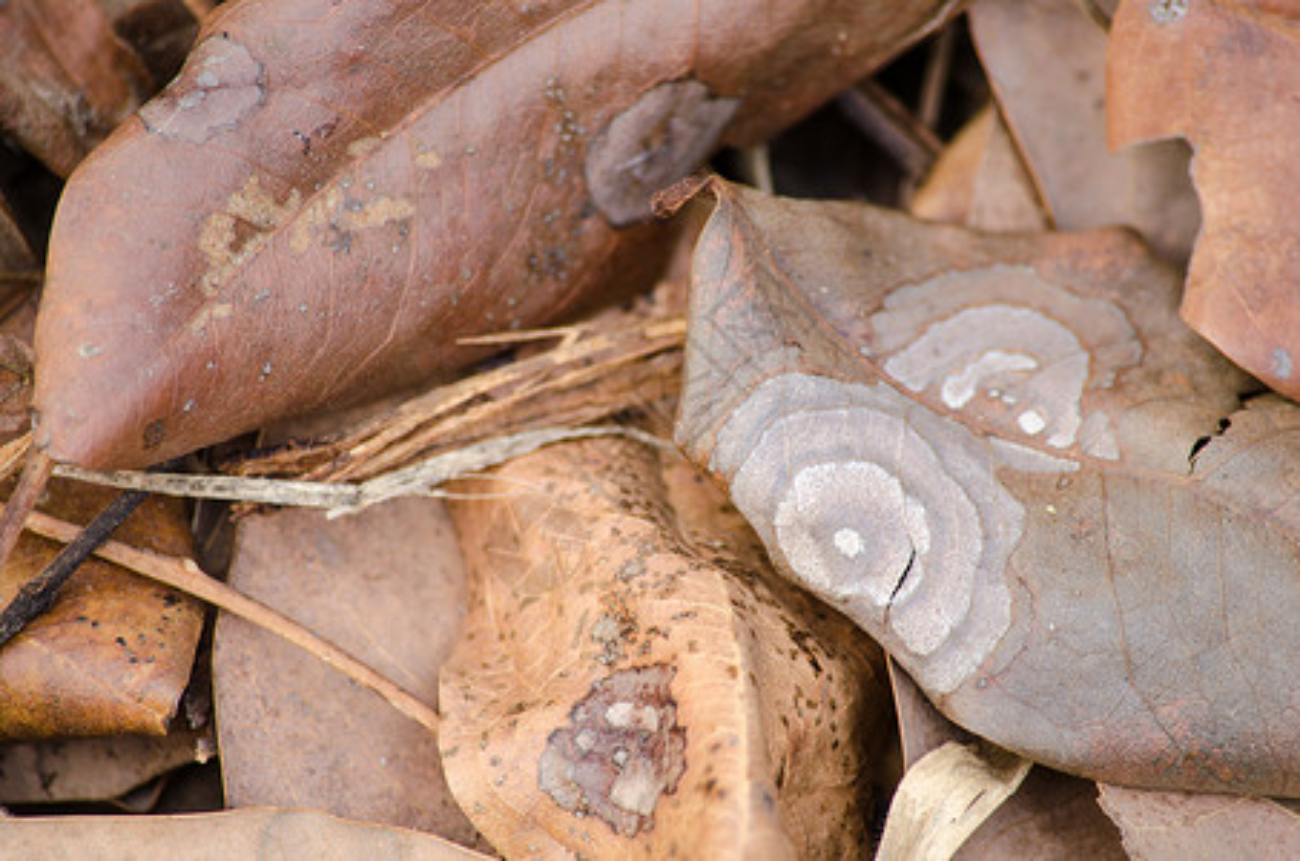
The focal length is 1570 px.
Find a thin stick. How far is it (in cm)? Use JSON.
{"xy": [242, 609], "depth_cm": 14.8}
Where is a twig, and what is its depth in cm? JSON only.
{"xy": [342, 489], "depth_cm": 15.0}
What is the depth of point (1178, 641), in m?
0.14
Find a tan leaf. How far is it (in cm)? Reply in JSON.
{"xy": [1011, 483], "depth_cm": 14.3}
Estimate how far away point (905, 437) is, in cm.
14.2
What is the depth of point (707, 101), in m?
0.16
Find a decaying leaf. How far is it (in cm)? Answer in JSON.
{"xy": [311, 701], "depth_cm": 14.9}
